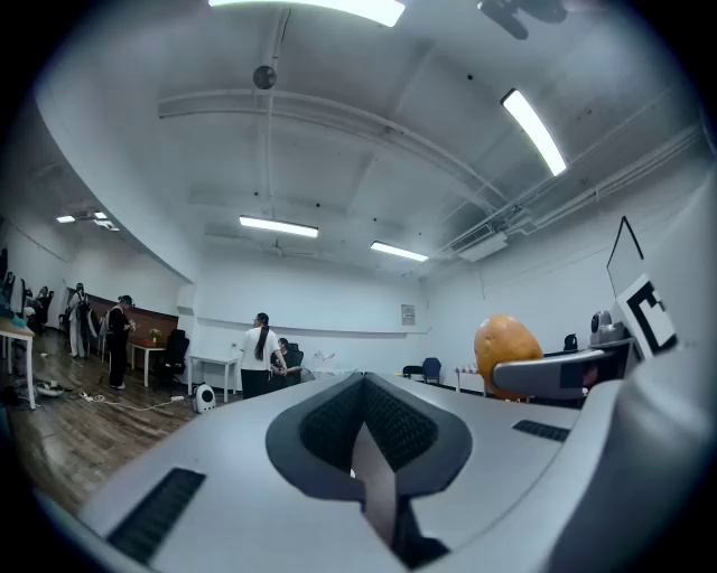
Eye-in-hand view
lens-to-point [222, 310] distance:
10.5 feet
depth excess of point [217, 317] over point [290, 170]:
2.8 feet
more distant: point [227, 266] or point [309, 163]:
Point [227, 266]
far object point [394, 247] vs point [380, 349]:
Point [380, 349]
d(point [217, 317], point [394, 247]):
13.5 feet
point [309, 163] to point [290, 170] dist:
1.1 feet
